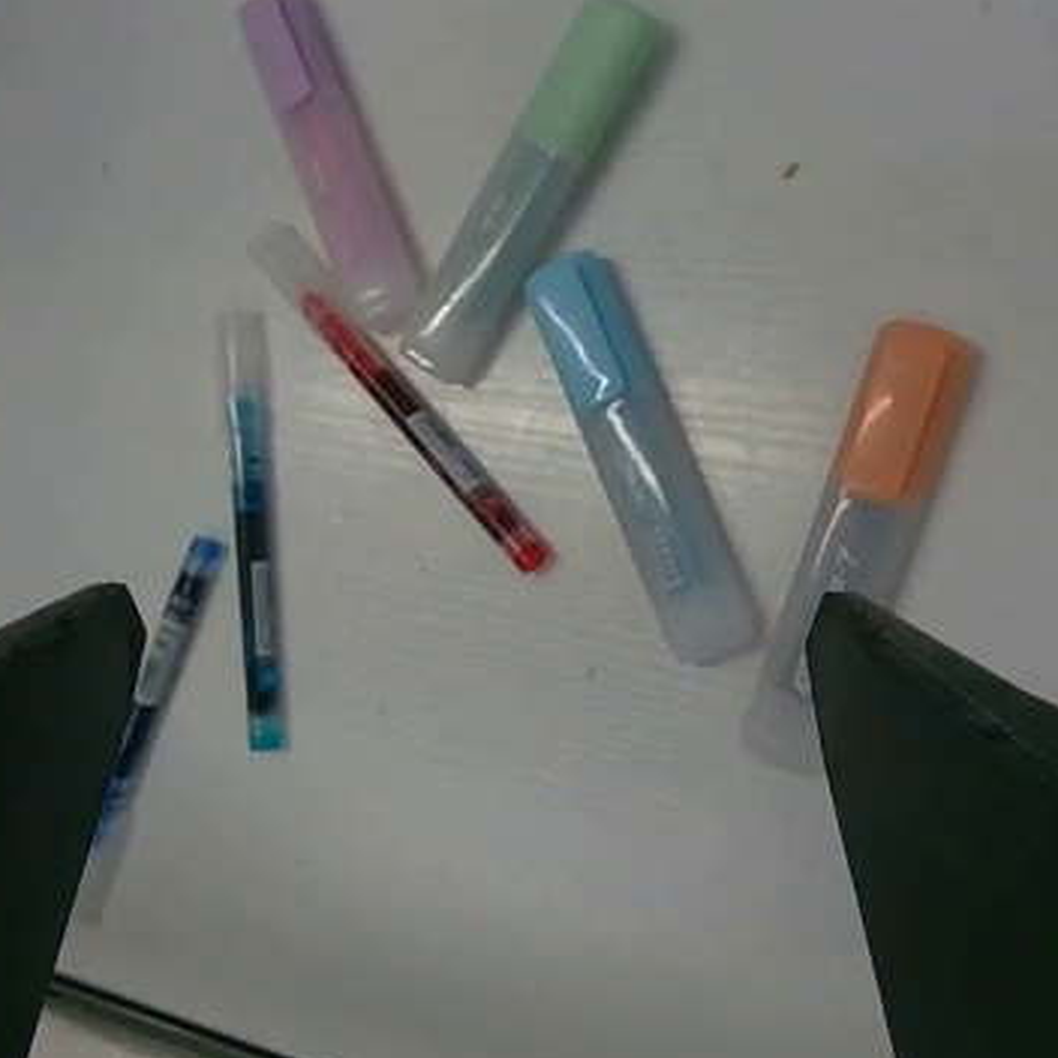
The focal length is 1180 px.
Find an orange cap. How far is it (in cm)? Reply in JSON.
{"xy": [912, 398], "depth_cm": 28.6}
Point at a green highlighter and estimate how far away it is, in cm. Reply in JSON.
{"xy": [611, 46], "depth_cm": 32.4}
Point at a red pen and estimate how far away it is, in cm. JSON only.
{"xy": [296, 272], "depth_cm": 37.4}
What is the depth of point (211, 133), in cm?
39.1
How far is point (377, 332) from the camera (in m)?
0.363
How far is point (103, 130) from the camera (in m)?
0.410
